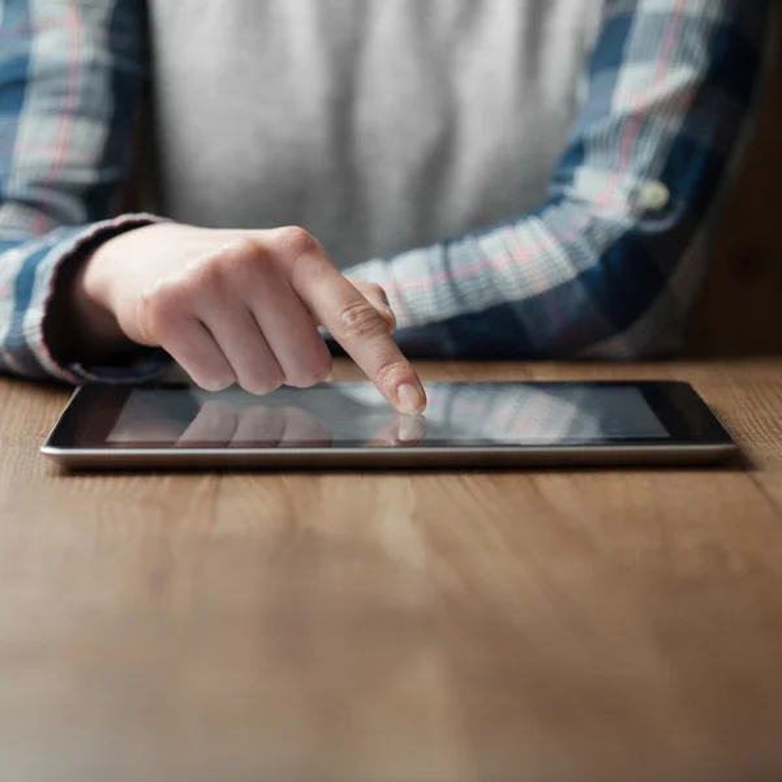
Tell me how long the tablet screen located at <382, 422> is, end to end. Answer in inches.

About 7.6 inches

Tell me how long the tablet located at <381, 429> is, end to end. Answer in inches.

About 9.2 inches

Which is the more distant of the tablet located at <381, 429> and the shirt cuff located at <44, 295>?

The shirt cuff

